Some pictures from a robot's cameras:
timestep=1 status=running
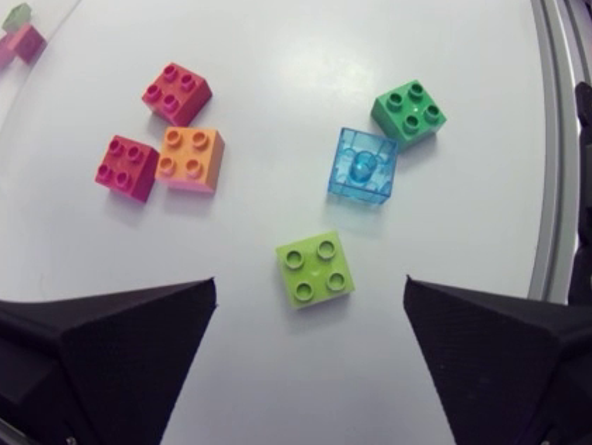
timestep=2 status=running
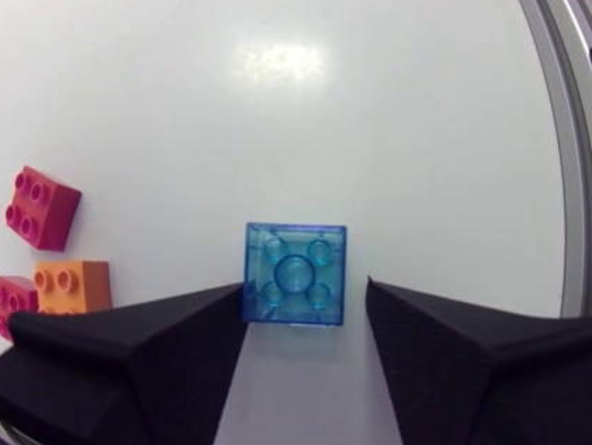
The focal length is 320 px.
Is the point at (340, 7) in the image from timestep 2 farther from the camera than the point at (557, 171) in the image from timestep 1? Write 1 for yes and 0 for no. 0
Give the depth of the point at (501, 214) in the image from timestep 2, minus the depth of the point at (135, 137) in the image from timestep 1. -70mm.
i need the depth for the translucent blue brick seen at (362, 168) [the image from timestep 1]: About 156mm.
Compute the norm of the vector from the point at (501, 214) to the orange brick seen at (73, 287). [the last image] About 180mm.
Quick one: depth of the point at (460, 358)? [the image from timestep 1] About 71mm.
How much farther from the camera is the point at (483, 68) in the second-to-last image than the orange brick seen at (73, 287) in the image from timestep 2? 87mm.
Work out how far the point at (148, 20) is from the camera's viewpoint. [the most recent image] About 138mm.
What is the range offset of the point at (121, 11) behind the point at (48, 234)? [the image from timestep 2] About 28mm.
